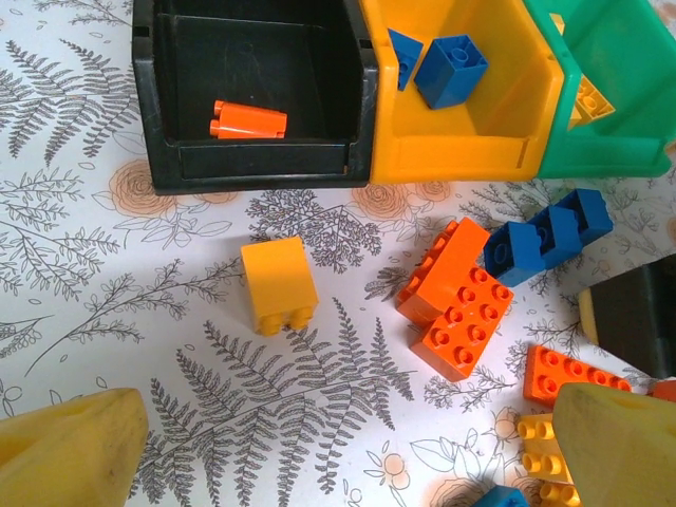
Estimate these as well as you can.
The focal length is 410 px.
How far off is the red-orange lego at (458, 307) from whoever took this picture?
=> 0.235 m.
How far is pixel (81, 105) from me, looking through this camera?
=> 0.258 m.
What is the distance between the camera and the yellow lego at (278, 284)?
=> 0.205 m.
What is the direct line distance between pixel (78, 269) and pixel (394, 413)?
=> 0.186 m.
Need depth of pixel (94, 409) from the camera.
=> 0.079 m.
